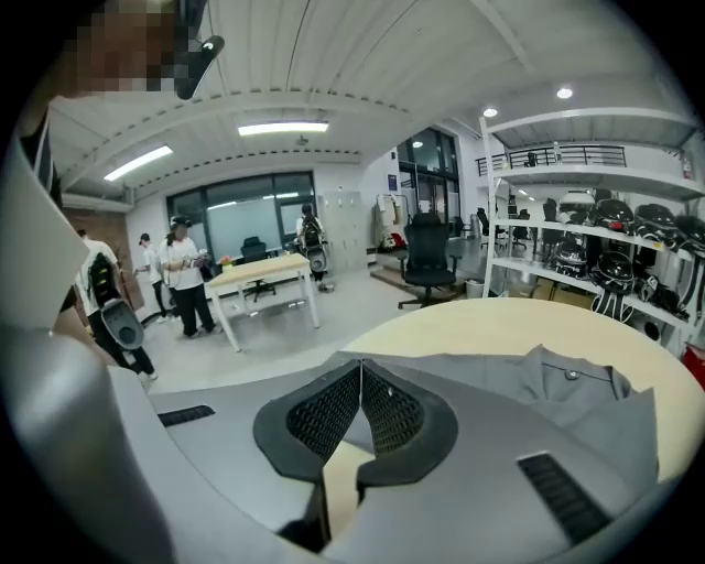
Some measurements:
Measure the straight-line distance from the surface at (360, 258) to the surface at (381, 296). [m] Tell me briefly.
Looks like 1.61 m.
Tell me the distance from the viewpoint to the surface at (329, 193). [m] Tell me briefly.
Depth: 3.15 m.
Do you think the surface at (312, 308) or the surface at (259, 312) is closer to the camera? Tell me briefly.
I'd say the surface at (312, 308).
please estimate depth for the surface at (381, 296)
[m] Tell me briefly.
It's 2.46 m away.
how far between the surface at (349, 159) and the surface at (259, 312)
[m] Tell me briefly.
Just about 3.79 m.
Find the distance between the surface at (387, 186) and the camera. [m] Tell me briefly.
Close to 4.06 m.
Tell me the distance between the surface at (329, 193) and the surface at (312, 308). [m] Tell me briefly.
Somewhere around 2.54 m.
